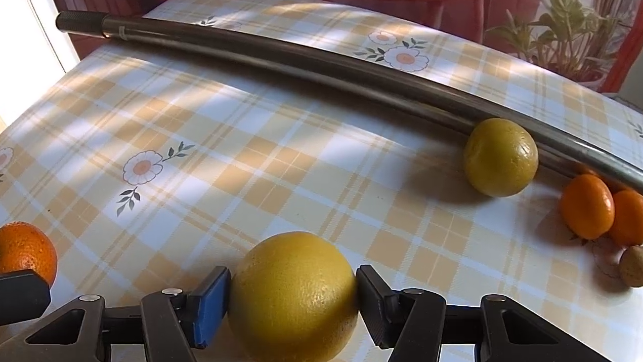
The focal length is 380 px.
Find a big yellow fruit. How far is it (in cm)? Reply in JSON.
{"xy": [293, 300], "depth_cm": 11.9}
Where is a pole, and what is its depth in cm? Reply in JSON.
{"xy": [361, 70], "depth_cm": 25.9}
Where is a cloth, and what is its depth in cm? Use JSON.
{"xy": [220, 156], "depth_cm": 25.3}
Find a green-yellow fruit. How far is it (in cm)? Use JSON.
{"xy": [502, 157], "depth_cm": 19.0}
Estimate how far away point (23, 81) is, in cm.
92.9
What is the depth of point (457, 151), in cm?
23.9
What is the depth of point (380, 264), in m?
0.197
